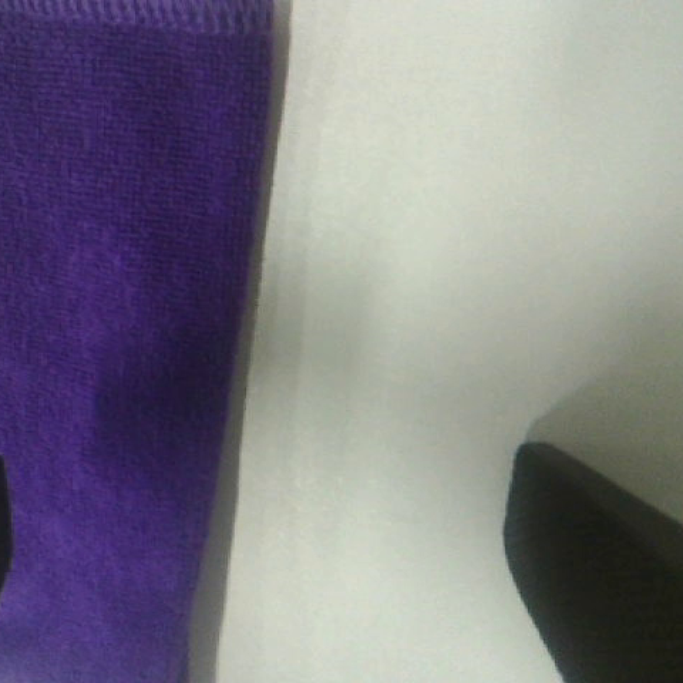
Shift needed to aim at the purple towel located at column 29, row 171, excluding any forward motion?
left by 4 centimetres, up by 5 centimetres
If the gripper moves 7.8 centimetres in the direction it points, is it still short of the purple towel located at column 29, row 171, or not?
nope
